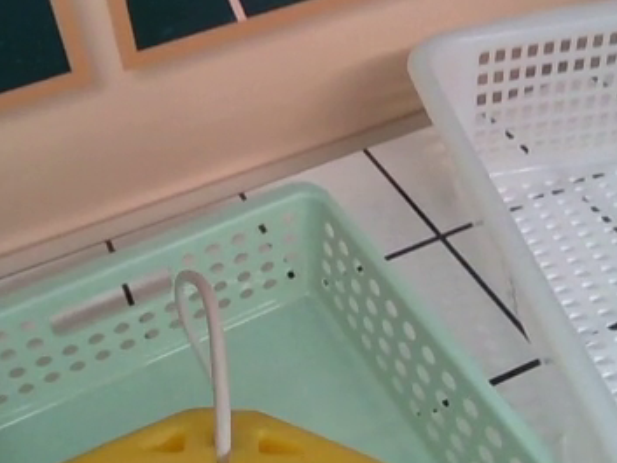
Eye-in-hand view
Input: Could you estimate how far point (x=109, y=35) is from the camera, in inches? No need to be exact.
Output: 16 inches
Input: what is distance of point (x=465, y=294) to the camera
(Unit: inches) No need to be exact.
Output: 17 inches
Input: Does point (x=390, y=135) appear deeper in the image than point (x=16, y=34)?
Output: yes
